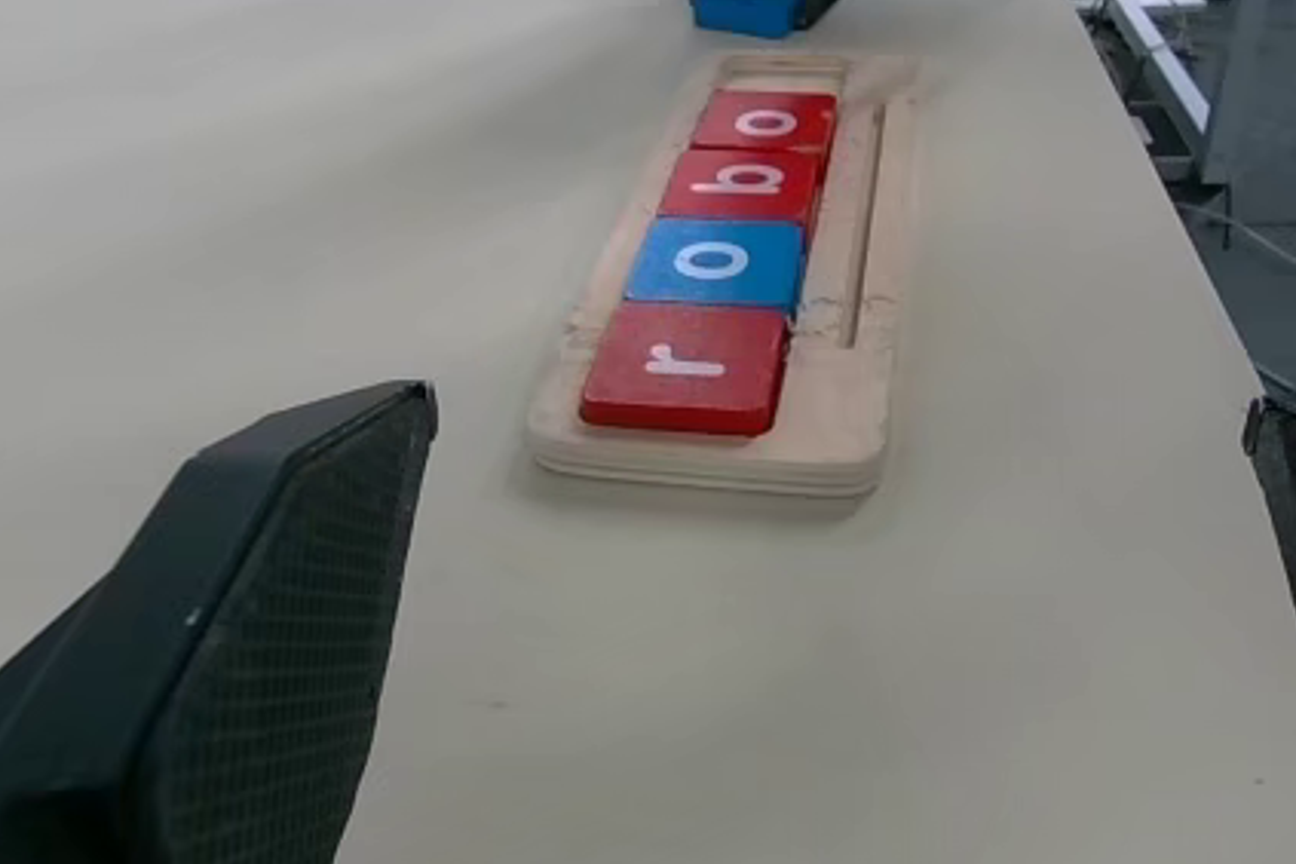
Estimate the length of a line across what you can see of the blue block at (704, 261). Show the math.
True size ≈ 3.1 cm
Edges: (637, 257), (799, 267)
Size in the image = √((799 - 637)² + (267 - 257)²) = 162 px
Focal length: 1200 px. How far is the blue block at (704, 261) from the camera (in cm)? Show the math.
Distance = focal length · true size / size in the image = 1200 · 3.1 / 162 = 23.0 cm
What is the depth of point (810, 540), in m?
0.18
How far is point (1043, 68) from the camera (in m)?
0.32
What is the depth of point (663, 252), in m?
0.23
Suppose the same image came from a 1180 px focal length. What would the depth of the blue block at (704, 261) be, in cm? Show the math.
Distance = focal length · true size / size in the image = 1180 · 3.1 / 162 = 22.6 cm
